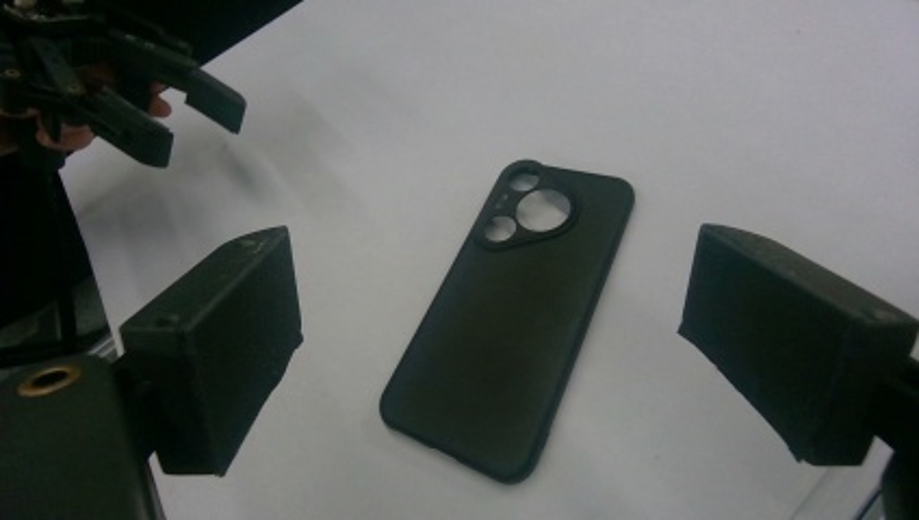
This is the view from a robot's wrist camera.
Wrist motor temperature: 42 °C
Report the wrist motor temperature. 42 °C
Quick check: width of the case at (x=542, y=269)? 77 millimeters
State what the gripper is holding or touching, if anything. The gripper is open and isn't holding or touching anything.
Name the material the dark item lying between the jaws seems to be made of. Plastic or silicone
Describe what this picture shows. A dark phone case with camera cutouts lies on a white surface between the open jaws of a gripper, with another gripper and part of a hand at the upper left.
